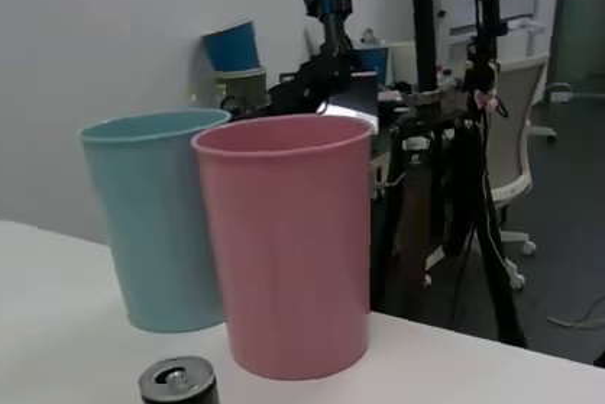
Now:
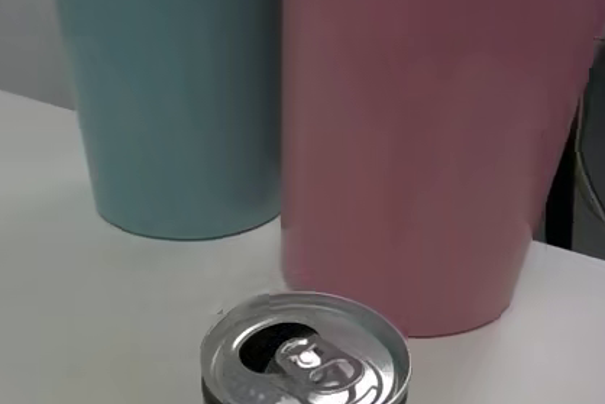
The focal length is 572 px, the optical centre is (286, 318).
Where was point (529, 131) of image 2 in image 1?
[323, 268]
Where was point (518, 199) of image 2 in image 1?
[332, 300]
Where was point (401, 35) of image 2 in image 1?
[248, 233]
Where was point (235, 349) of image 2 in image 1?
[153, 378]
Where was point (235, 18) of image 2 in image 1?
[189, 212]
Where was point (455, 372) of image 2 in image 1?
[310, 396]
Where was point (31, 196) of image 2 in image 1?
[86, 310]
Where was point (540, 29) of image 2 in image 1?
[311, 225]
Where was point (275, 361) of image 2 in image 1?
[166, 379]
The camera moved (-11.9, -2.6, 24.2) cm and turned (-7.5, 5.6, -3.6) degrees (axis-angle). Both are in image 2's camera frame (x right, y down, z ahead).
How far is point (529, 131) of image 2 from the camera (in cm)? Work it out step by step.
Same point in image 1: (323, 268)
Lens distortion: small
With the camera's turn undone = (323, 268) rotated by (7.5, -5.6, 3.6) degrees = (273, 192)
Disparity in x = 273 − 529 = -256 px
Pixels from centre = 273 − 286 = -13 px
Depth = (focal length × move right − pixels from centre × move ahead) ÷ disparity = (572 × (-11.9) − (-13) × 24.2) ÷ (-256) = (-6806.8 − (-314.6)) ÷ (-256) = -6492.2 ÷ (-256) = 25.4 cm
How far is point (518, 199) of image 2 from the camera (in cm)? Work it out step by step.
Same point in image 1: (332, 300)
Lens distortion: small
With the camera's turn undone = (332, 300) rotated by (7.5, -5.6, 3.6) degrees = (280, 226)
Disparity in x = 280 − 518 = -238 px
Pixels from centre = 280 − 286 = -6 px
Depth = (focal length × move right − pixels from centre × move ahead) ÷ disparity = (572 × (-11.9) − (-6) × 24.2) ÷ (-238) = (-6806.8 − (-145.2)) ÷ (-238) = -6661.6 ÷ (-238) = 28.0 cm
